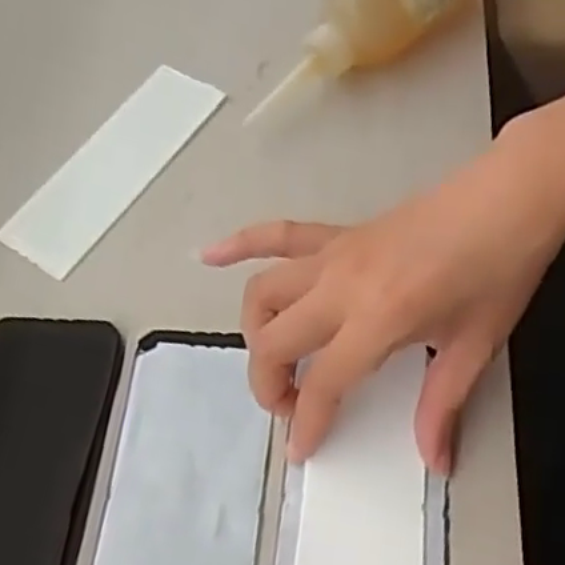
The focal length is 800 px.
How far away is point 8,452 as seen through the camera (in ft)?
1.274

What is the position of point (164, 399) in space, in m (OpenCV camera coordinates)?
(-0.055, 0.054, 0.380)

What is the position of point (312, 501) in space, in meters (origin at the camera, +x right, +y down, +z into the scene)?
(0.013, 0.094, 0.355)

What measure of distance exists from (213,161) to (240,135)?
0.022m

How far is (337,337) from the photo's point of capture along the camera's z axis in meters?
0.324

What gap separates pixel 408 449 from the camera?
356 mm

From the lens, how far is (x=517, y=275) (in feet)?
1.060

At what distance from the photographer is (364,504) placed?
1.158 feet

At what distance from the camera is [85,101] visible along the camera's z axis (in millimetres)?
596

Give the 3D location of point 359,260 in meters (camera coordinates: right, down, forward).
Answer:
(0.031, -0.009, 0.332)

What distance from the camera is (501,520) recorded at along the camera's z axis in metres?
0.343

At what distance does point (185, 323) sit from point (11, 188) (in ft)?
0.996

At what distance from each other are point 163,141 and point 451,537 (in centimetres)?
25.7

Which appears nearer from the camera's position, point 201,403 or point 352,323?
point 352,323

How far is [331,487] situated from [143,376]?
103 millimetres

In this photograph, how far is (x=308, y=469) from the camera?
360 mm

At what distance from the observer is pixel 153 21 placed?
54.5 cm

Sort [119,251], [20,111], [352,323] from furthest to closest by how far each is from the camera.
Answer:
[20,111]
[119,251]
[352,323]

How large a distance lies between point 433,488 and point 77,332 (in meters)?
0.185

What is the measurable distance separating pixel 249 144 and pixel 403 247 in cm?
13.7

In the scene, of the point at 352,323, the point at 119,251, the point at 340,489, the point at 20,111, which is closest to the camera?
the point at 352,323

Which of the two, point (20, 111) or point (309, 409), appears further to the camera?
point (20, 111)

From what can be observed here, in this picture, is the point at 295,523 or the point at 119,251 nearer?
the point at 295,523
